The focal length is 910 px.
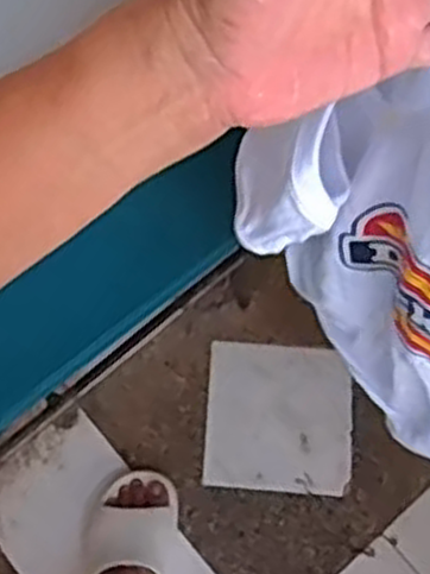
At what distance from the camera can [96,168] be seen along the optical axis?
0.303m

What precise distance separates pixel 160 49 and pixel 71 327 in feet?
2.384

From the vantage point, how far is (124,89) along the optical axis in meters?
0.287

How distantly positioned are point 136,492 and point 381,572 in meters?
0.332

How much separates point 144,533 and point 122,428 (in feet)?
0.469

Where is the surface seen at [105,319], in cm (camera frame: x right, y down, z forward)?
(-11.9, 3.4, 98.5)

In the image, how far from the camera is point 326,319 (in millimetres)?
835

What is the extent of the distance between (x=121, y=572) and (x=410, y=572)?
1.233ft

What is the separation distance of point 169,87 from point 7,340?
73.5 centimetres

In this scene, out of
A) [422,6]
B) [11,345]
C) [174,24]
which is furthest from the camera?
[11,345]

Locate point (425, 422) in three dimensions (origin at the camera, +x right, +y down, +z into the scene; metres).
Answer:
(0.183, 0.117, 0.817)

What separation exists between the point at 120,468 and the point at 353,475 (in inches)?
12.19

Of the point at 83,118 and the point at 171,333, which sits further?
the point at 171,333

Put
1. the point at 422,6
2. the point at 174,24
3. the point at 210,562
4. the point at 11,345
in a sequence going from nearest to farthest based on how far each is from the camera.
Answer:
the point at 174,24 < the point at 422,6 < the point at 11,345 < the point at 210,562

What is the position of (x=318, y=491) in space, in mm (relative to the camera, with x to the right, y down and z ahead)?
(136, 270, 1238)

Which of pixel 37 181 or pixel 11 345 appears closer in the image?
pixel 37 181

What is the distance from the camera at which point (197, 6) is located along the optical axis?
27.0 cm

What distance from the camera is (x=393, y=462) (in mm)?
1243

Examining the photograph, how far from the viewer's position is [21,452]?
124.9 centimetres

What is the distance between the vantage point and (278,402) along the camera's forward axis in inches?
50.43

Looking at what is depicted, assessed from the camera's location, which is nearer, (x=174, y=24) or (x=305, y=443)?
(x=174, y=24)

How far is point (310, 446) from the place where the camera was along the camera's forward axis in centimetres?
126.0

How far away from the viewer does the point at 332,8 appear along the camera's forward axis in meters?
0.299
